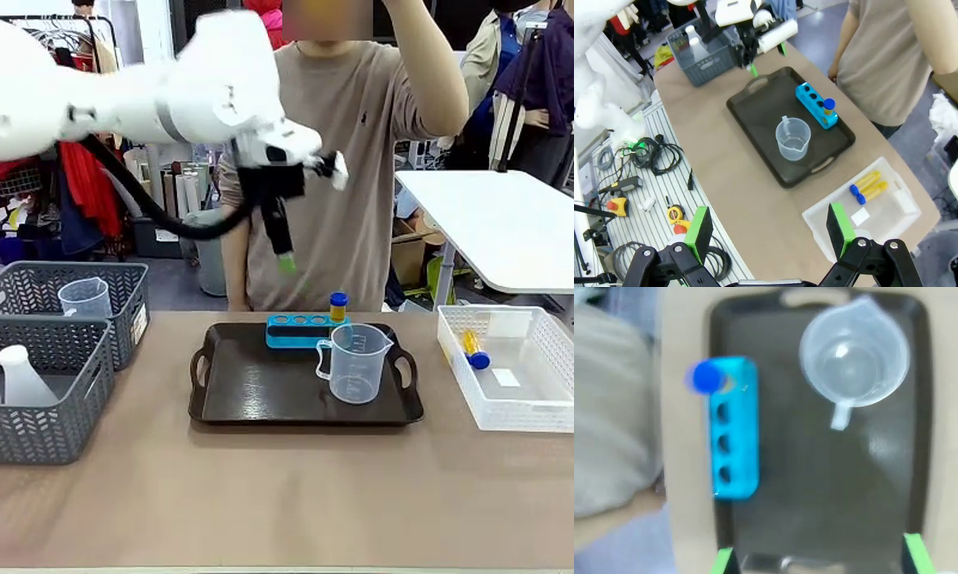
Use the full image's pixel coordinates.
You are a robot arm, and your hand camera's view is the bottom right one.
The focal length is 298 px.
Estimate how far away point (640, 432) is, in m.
0.452
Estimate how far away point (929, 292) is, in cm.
32.7
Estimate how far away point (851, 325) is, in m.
0.282
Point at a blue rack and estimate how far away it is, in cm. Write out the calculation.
Position in the image: (733, 430)
Opposite edges: (722, 357), (730, 500)
Span in the image = sqrt((730 - 722)^2 + (500 - 357)^2) = 143 px
Physical span ≈ 17.8 cm
Distance from the camera = focal length * physical span / span in the image = 298 * 17.8 / 143 = 37.1 cm
